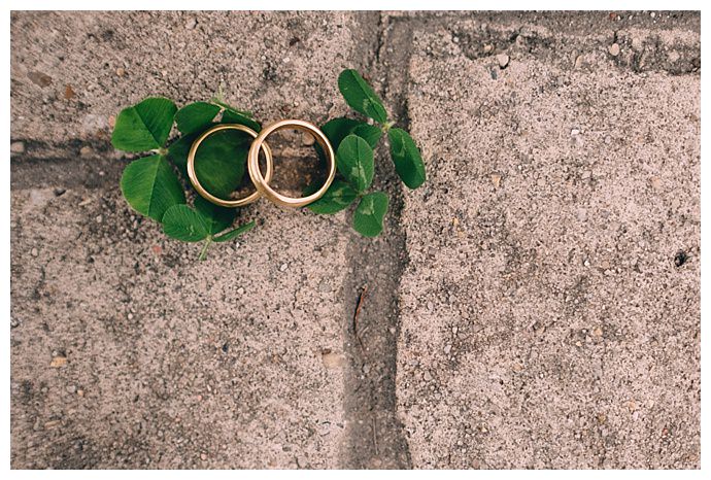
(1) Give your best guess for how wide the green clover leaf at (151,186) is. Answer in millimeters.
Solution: about 15 millimetres
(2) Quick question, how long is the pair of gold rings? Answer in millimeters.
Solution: about 36 millimetres
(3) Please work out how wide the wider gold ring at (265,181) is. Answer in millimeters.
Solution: about 21 millimetres
